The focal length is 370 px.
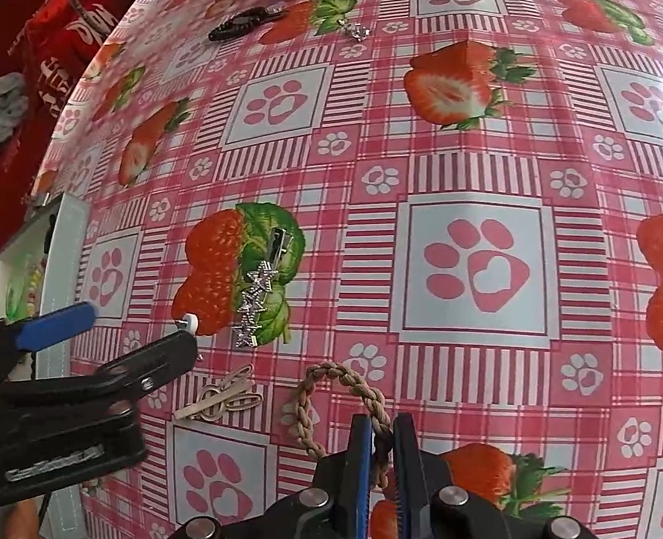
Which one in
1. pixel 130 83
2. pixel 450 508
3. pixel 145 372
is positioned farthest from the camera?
pixel 130 83

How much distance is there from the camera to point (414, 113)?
199 millimetres

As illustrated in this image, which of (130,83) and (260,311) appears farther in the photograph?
(130,83)

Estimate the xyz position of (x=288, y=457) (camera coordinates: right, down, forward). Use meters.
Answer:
(-0.023, 0.088, 0.158)

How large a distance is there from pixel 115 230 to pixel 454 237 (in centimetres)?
25.1

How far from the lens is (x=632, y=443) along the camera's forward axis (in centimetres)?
10.5

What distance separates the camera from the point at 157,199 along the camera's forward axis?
0.819 ft

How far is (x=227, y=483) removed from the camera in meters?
0.164

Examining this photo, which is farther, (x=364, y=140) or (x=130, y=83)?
(x=130, y=83)

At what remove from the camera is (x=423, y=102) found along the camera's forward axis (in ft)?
0.654

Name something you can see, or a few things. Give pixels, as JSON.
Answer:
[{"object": "black hair tie", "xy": [243, 23]}, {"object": "braided brown bracelet", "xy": [328, 392]}]

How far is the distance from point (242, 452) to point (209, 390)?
3.8 cm

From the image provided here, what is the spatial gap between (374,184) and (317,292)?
0.065m

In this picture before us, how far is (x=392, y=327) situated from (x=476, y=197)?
0.248ft

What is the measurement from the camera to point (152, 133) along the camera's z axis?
0.948 ft

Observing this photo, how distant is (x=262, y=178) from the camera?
0.218 meters

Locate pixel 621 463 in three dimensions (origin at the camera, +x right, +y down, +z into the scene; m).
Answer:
(0.125, 0.079, 0.104)

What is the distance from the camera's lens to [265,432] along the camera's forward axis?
0.165 meters
